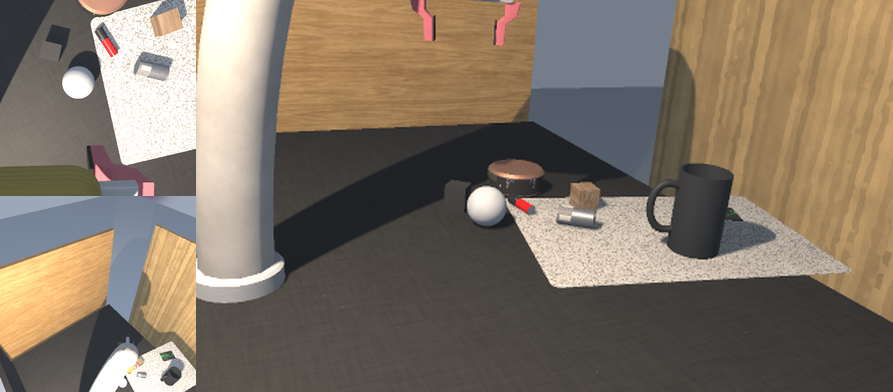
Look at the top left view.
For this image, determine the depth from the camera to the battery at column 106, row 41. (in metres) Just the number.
0.356
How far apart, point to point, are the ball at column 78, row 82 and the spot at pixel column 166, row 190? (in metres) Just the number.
0.284
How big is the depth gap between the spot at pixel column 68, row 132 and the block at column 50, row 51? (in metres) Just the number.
0.068
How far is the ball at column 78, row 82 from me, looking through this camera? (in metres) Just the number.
0.327
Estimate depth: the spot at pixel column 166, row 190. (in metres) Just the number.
0.446
